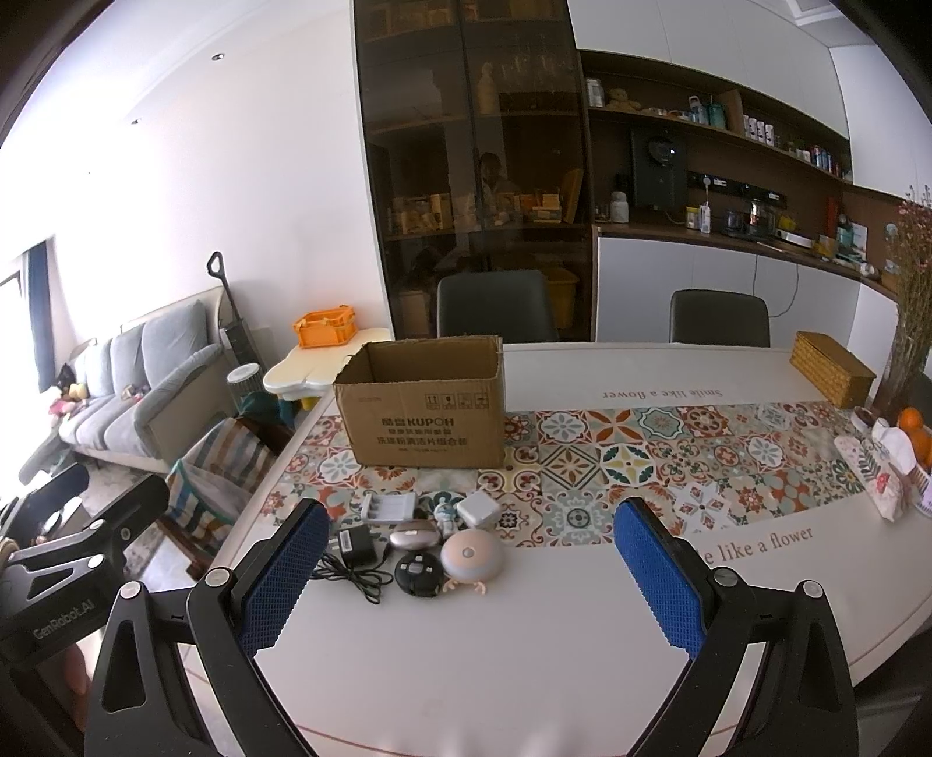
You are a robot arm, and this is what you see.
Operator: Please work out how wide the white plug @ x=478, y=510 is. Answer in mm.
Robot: 53 mm
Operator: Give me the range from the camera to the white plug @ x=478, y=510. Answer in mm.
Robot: 431 mm
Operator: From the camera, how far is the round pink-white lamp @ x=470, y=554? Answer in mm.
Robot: 371 mm
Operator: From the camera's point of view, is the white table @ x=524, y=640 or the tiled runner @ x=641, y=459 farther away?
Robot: The tiled runner
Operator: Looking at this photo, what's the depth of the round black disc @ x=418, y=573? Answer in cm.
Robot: 36.1 cm
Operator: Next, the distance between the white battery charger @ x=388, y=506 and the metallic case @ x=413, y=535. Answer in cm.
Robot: 8.8 cm
